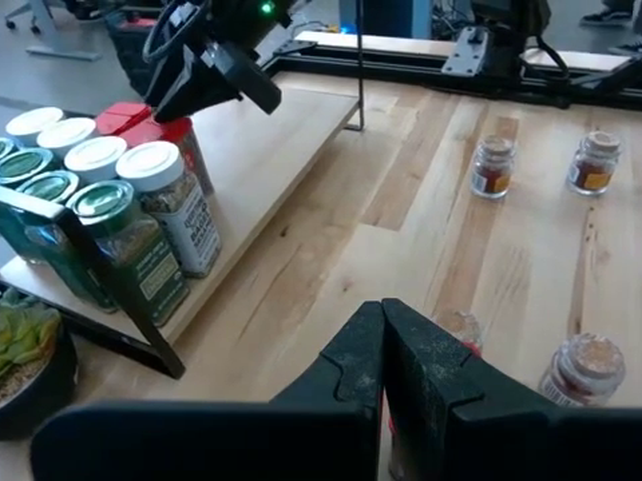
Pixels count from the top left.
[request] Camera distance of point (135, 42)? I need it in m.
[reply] about 2.662 metres
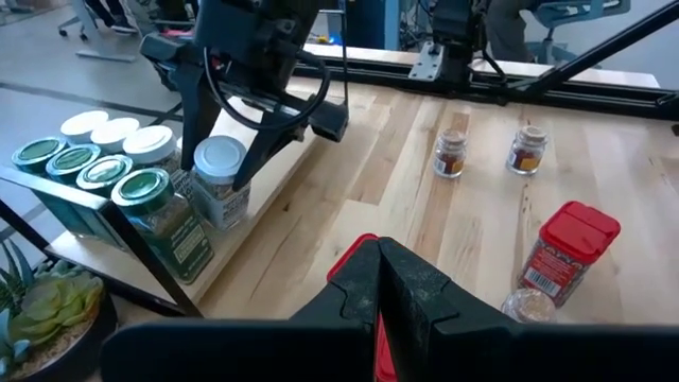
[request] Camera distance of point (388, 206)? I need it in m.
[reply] about 0.453 metres
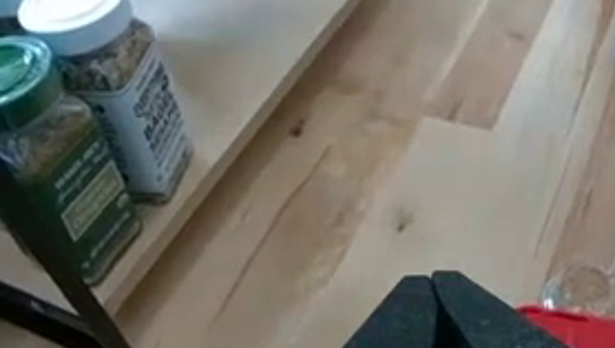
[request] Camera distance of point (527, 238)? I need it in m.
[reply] about 0.377 metres
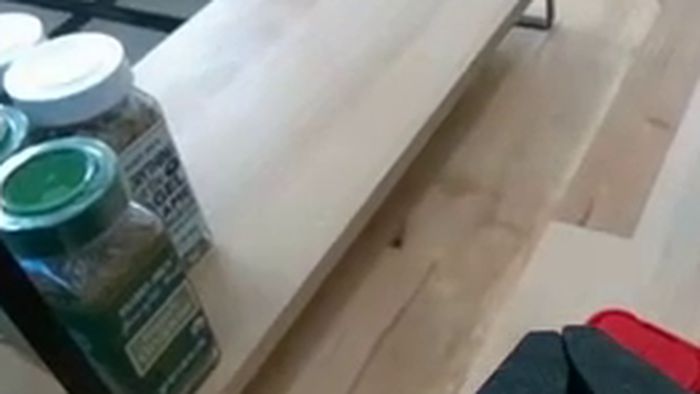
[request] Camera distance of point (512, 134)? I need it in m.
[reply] about 0.508 metres
